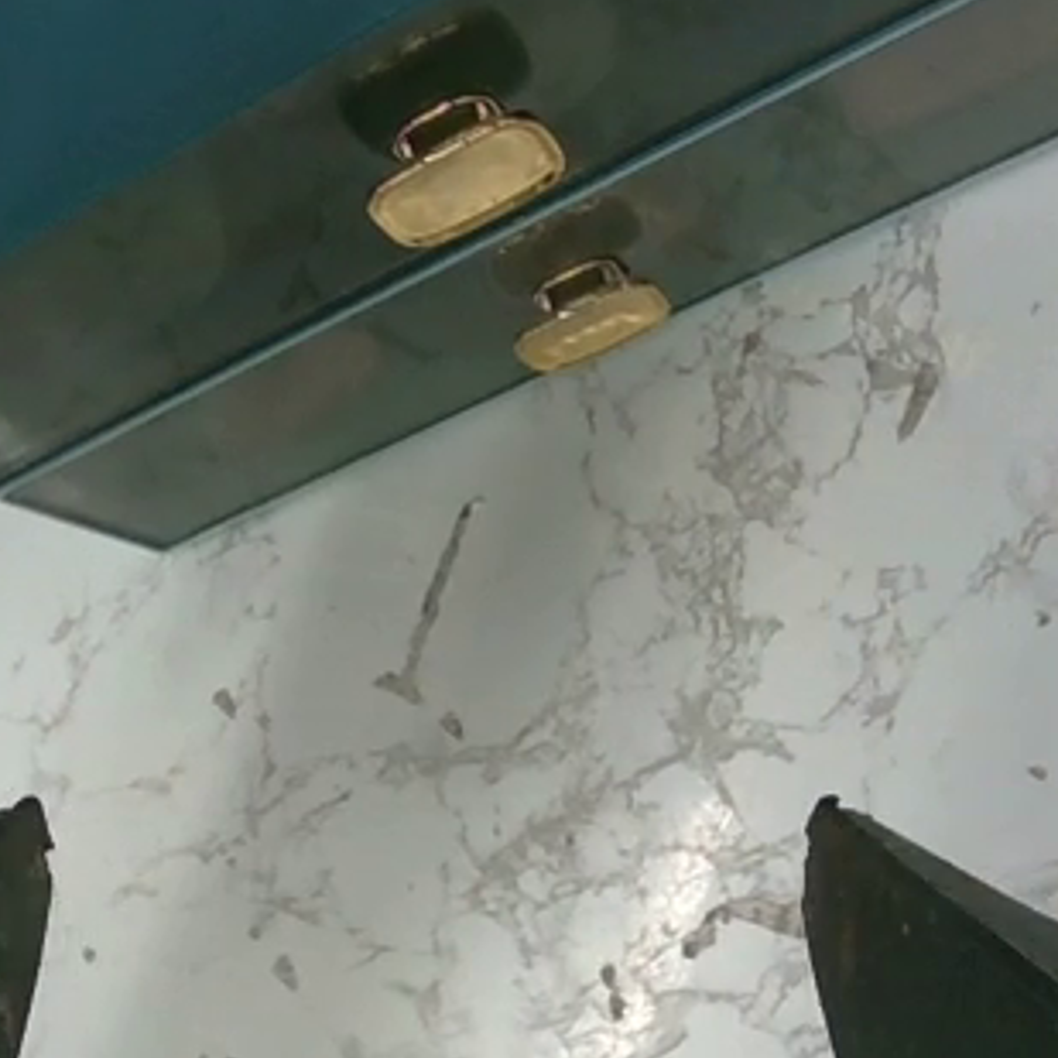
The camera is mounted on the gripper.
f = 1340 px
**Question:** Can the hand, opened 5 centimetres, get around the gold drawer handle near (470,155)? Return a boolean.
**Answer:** True

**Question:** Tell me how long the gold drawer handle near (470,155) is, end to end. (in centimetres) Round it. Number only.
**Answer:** 4

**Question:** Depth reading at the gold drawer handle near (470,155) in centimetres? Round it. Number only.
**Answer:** 26

